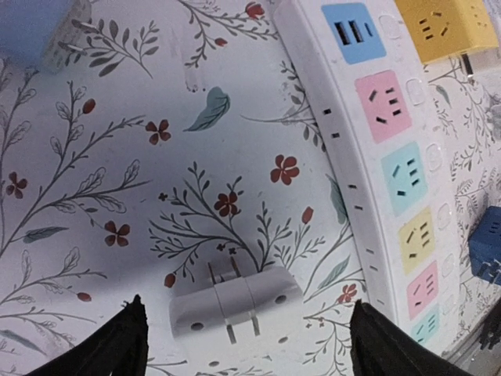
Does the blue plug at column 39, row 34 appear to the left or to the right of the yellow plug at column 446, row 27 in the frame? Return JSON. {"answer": "left"}
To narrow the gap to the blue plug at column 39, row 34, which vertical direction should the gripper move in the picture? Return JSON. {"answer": "up"}
